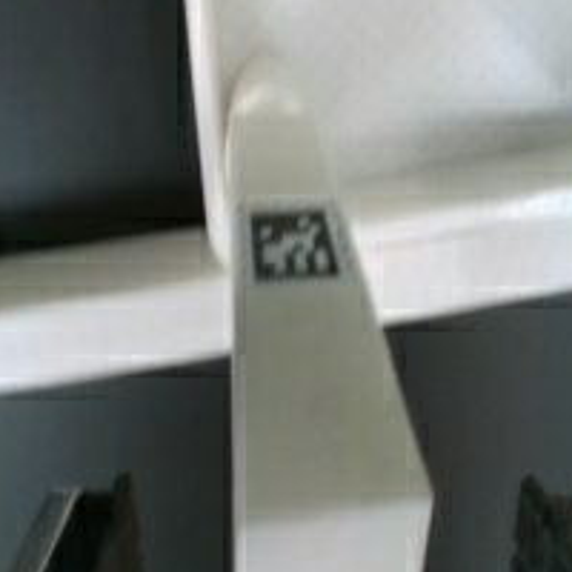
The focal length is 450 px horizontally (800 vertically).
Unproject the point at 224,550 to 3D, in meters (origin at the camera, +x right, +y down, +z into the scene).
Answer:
(-0.036, 0.088, 0.270)

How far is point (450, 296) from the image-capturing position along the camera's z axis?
0.197 meters

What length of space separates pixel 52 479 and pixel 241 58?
0.548 feet

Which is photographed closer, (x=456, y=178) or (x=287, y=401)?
(x=287, y=401)

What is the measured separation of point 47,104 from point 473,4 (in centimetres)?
18.2

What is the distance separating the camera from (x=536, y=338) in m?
0.240

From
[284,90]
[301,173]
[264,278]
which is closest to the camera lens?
[264,278]

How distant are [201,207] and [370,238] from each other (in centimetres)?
7.8

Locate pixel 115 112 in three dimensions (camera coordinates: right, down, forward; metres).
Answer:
(-0.073, -0.042, 0.197)

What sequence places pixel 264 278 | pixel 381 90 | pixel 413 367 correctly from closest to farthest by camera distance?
pixel 264 278
pixel 381 90
pixel 413 367

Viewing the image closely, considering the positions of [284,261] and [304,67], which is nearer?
[284,261]

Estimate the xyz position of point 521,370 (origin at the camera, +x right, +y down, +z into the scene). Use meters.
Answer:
(0.129, 0.026, 0.245)

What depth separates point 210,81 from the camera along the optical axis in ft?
0.555

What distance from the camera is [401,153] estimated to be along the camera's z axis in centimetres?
20.6

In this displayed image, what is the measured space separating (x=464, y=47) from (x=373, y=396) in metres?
0.144

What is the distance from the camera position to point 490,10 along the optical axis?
0.189 metres

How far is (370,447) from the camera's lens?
77mm

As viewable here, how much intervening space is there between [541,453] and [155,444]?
221 millimetres

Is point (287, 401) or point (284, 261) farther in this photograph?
point (284, 261)

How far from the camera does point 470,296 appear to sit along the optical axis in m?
0.197

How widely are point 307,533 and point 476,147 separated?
6.66 inches

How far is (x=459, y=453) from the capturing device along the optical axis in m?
0.259

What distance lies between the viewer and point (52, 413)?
0.783 feet
